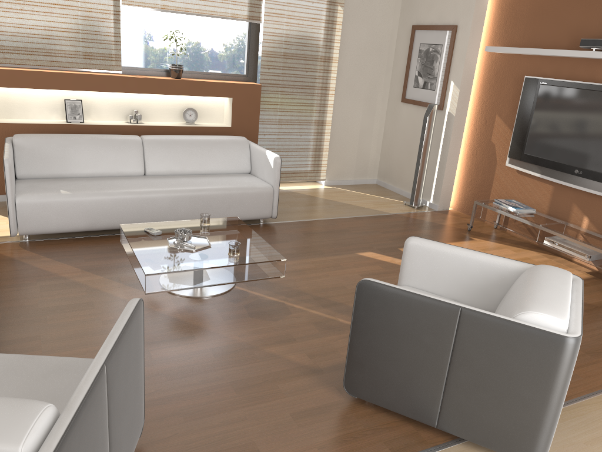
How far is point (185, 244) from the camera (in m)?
3.425
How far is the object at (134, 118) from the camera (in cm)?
536.7
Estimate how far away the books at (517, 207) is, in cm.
502.9
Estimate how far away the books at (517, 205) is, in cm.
502.5
